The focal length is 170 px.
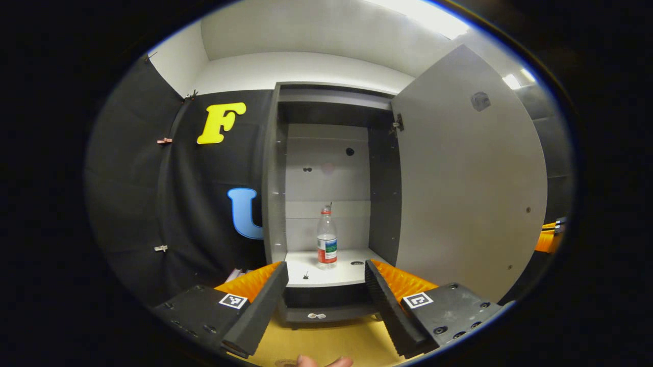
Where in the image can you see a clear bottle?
(327, 243)

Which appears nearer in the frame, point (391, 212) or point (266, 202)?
point (266, 202)

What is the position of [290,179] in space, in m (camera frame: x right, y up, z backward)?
(-0.142, 0.033, -0.654)

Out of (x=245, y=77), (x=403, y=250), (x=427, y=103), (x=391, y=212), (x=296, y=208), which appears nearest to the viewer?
(x=427, y=103)

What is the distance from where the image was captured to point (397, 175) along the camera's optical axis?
44.9cm

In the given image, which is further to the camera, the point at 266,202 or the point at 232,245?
the point at 232,245

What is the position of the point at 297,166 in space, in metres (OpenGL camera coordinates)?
(-0.115, 0.094, -0.661)

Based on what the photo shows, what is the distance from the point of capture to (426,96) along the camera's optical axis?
275 mm

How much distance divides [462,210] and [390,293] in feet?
0.776

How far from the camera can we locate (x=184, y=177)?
64.9 cm

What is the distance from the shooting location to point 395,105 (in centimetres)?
42.0

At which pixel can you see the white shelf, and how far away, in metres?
(331, 273), 0.433 metres

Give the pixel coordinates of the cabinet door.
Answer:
(469,173)

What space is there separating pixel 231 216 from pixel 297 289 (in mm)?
548

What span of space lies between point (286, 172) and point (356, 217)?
36.8cm

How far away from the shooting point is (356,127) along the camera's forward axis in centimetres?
70.2

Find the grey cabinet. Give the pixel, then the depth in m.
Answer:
(327, 152), 0.683 m

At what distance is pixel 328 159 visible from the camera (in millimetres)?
683

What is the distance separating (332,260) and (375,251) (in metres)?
0.216

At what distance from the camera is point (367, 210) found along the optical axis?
690 millimetres

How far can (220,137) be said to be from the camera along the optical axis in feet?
2.398
